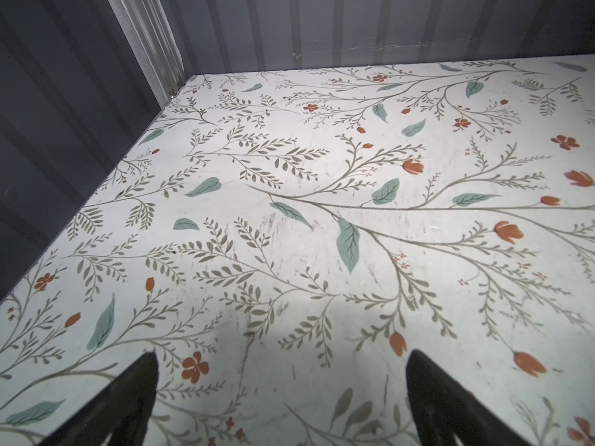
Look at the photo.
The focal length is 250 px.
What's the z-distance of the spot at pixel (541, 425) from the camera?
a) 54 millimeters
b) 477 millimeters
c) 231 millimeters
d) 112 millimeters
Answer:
d) 112 millimeters
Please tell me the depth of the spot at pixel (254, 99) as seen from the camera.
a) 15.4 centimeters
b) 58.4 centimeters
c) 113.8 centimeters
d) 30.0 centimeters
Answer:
d) 30.0 centimeters
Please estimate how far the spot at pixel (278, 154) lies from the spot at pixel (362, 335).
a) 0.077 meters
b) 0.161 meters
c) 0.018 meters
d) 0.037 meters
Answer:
b) 0.161 meters
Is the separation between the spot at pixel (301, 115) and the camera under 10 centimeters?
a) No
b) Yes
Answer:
a) No
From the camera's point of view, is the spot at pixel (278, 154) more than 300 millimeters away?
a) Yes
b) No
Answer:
b) No
